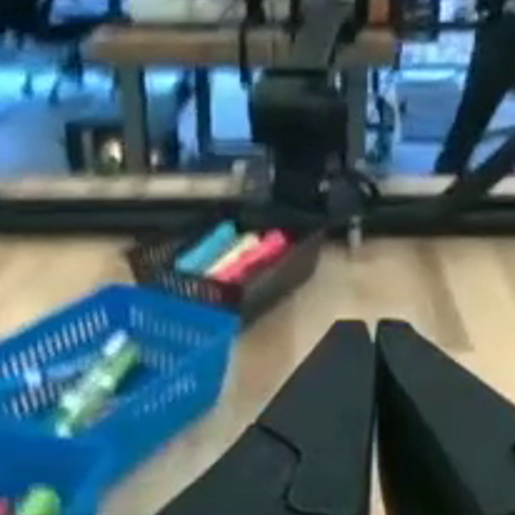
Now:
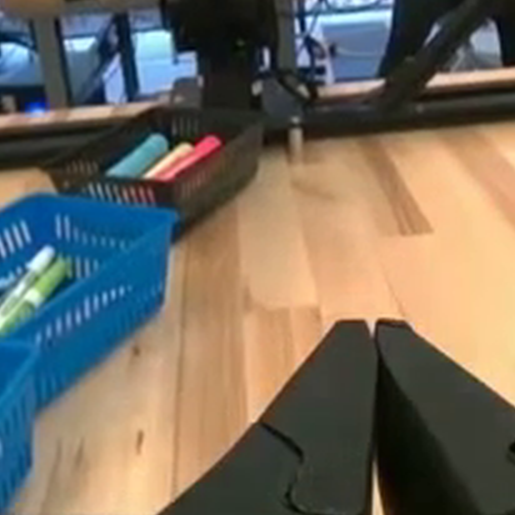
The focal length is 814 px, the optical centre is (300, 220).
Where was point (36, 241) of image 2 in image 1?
[112, 326]
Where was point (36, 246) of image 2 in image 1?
[112, 330]
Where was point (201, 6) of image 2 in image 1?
[279, 110]
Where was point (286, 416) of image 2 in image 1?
on the gripper
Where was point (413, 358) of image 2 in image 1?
on the gripper
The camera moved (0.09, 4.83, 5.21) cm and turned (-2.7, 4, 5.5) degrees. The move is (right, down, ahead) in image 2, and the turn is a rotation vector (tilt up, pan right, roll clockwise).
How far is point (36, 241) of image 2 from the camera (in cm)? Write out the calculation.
Same point in image 1: (112, 326)
Lens distortion: small
Without the rotation = (112, 326) rotated by (2.7, -4, -5.5) degrees = (62, 309)
Parallax in y = 309 − 241 = 68 px
Pixels from centre = 309 − 220 = 89 px
Depth = (focal length × move down − pixels from centre × move ahead) ÷ parallax = (814 × 4.83 − 89 × 5.21) ÷ 68 = (3931.62 − 463.69) ÷ 68 = 3467.93 ÷ 68 = 51.0 cm
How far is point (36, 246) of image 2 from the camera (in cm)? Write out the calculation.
Same point in image 1: (112, 330)
Lens distortion: small
Without the rotation = (112, 330) rotated by (2.7, -4, -5.5) degrees = (62, 313)
Parallax in y = 313 − 246 = 67 px
Pixels from centre = 313 − 220 = 93 px
Depth = (focal length × move down − pixels from centre × move ahead) ÷ parallax = (814 × 4.83 − 93 × 5.21) ÷ 67 = (3931.62 − 484.53) ÷ 67 = 3447.09 ÷ 67 = 51.4 cm
